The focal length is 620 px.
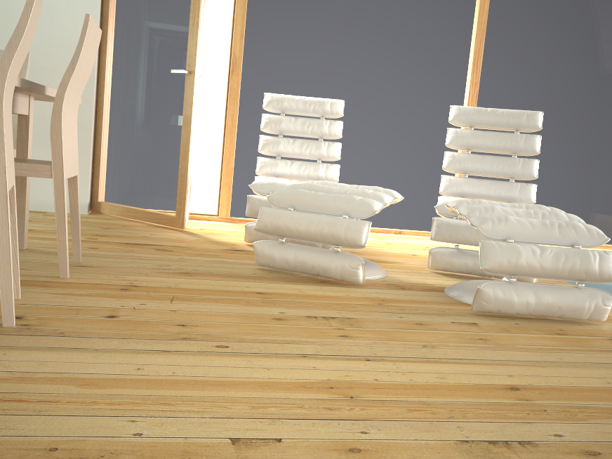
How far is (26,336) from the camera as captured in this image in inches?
67.7

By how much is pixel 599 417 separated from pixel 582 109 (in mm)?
4199

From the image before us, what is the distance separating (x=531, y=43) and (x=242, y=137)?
96.3 inches

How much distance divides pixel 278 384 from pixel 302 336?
0.43 meters

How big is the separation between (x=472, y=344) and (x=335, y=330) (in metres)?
0.46

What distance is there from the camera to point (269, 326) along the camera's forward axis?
205 cm

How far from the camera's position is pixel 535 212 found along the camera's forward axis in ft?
8.92

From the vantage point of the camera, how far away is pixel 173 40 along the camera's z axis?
3.98 m

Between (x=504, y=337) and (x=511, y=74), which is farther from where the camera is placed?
(x=511, y=74)

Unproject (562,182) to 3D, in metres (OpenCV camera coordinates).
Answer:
(2.14, -0.40, 5.21)

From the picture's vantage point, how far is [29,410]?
4.18 feet

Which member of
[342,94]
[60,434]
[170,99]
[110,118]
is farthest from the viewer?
[342,94]

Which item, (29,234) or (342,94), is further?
(342,94)

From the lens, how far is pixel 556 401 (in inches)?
63.8

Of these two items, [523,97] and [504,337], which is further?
[523,97]

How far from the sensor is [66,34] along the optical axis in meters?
4.20

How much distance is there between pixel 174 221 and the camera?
4031mm

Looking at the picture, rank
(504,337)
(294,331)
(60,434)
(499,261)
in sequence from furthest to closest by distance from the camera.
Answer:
1. (499,261)
2. (504,337)
3. (294,331)
4. (60,434)

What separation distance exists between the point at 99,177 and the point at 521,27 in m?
3.47

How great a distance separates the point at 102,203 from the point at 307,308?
2588 mm

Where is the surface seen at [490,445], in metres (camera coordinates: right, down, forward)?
(0.39, 0.46, 1.33)

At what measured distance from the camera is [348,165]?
15.9ft

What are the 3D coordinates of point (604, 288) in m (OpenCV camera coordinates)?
(1.62, 0.32, 3.40)
